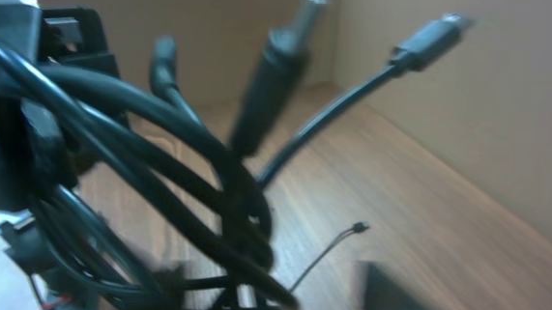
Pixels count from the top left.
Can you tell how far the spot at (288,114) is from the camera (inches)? approximately 36.7 in
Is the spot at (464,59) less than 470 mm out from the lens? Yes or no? no
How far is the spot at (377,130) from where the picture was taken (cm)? approximately 84.8 cm
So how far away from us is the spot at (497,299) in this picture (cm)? approximately 45.7 cm
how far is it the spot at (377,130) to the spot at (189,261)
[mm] approximately 583 mm
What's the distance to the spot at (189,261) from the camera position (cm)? approximately 53.0 cm
